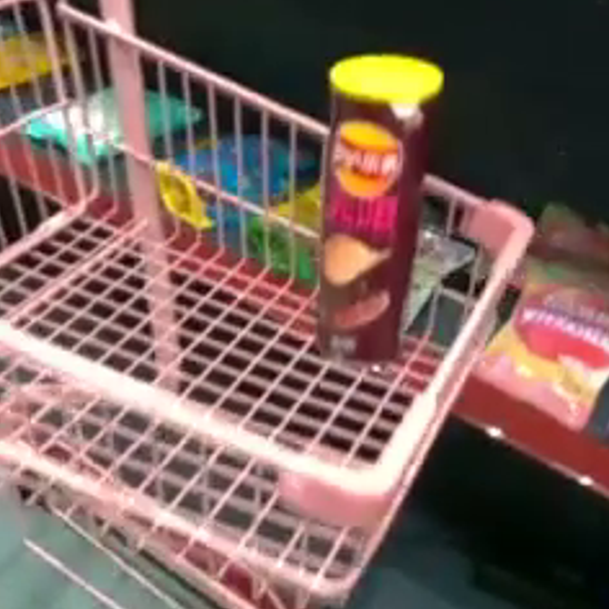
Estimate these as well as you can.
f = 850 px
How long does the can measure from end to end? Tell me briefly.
Judging from the image, the can is about 20.7 centimeters long.
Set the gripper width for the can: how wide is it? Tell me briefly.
The true width of the can is 6.4 centimeters.
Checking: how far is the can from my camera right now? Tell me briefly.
The range from the camera to the can is 54.3 centimeters.
